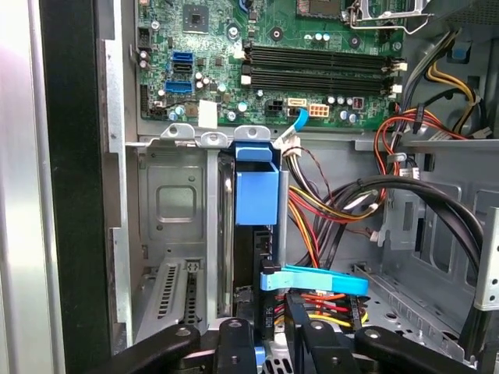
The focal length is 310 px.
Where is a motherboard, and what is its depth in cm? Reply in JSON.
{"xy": [263, 58], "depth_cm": 27.3}
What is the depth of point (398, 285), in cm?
30.1
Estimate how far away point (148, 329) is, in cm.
18.7
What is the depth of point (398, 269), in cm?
30.8
